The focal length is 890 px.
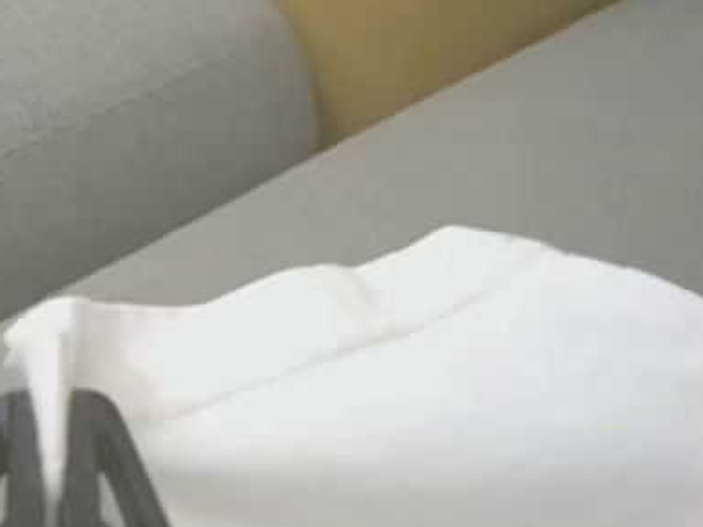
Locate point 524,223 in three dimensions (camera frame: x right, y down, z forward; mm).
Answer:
(59, -13, 358)

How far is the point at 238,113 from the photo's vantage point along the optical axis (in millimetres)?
519

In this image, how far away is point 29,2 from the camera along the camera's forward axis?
1.506ft

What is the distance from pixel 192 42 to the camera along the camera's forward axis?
1.631ft

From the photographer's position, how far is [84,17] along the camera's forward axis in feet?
1.529

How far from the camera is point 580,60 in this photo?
1.617 ft

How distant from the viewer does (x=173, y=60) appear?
1.579 ft

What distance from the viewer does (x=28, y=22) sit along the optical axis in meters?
0.448

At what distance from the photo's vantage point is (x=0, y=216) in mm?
399

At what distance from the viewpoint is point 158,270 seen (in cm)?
32.4

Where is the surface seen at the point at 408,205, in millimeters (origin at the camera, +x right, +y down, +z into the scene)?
(20, -22, 364)
